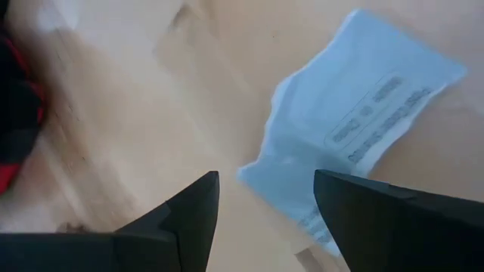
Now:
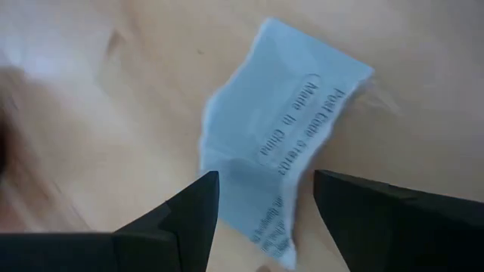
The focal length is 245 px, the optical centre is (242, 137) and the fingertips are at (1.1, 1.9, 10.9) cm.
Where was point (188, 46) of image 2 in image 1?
[262, 29]
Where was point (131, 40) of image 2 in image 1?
[201, 15]
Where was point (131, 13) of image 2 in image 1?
out of view
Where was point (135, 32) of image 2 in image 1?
[207, 10]
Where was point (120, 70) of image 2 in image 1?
[184, 43]
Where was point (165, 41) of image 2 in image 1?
[238, 21]
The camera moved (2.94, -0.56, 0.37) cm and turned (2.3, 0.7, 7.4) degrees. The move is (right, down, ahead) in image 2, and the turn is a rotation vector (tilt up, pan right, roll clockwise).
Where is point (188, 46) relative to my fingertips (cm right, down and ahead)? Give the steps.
In image 1: (262, 29)
Lens distortion: small
Corrected for the turn = (262, 29) rotated by (-2.3, -0.7, -7.4) degrees = (245, 39)
Parallax in x = 245 - 188 = 57 px
Pixels from centre = 245 - 242 = 3 px
Depth = (focal length · move right - pixels from centre · move ahead) / parallax = (245 · 2.94 - 3 · 0.37) / 57 = (720.3 - 1.11) / 57 = 719.19 / 57 = 12.6 cm
Right of the camera = (x - centre x) · depth / focal length = (188 - 242) · 12.6 / 245 = -2.8 cm
Down from the camera = (y - centre y) · depth / focal length = (46 - 137) · 12.6 / 245 = -4.7 cm
Offset = (right, down, depth) - fingertips = (-2.8, -4.7, 12.6) - (1.1, 1.9, 10.9) = (-3.9, -6.6, 1.7) cm
Between the fingers? no
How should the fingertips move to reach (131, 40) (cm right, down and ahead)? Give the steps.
In image 1: (201, 15)
Lens distortion: small
Corrected for the turn = (201, 15) rotated by (-2.3, -0.7, -7.4) degrees = (184, 33)
Parallax in x = 184 - 131 = 53 px
Pixels from centre = 184 - 242 = -58 px
Depth = (focal length · move right - pixels from centre · move ahead) / parallax = (245 · 2.94 - (-58) · 0.37) / 53 = (720.3 - (-21.46)) / 53 = 741.76 / 53 = 14.0 cm
Right of the camera = (x - centre x) · depth / focal length = (131 - 242) · 14.0 / 245 = -6.3 cm
Down from the camera = (y - centre y) · depth / focal length = (40 - 137) · 14.0 / 245 = -5.5 cm
Offset = (right, down, depth) - fingertips = (-6.3, -5.5, 14.0) - (1.1, 1.9, 10.9) = (-7.4, -7.4, 3.1) cm
Between the fingers? no
